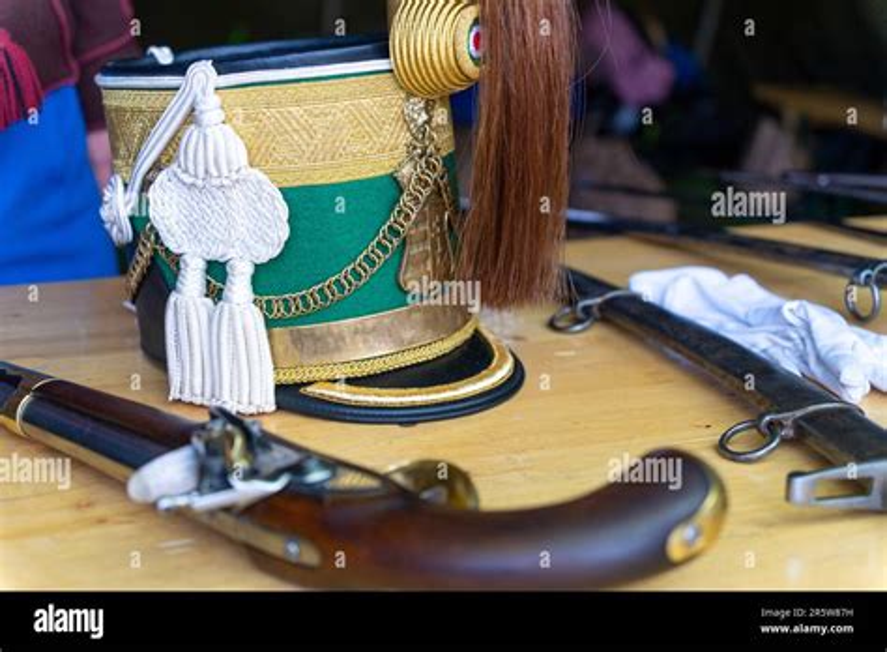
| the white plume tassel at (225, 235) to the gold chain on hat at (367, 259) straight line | 9.2 centimeters |
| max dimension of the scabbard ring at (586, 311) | 7.1 centimeters |
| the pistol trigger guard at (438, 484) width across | 2.2 centimeters |
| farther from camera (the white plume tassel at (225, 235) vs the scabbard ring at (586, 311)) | the scabbard ring |
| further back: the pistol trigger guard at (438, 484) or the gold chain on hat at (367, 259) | the gold chain on hat |
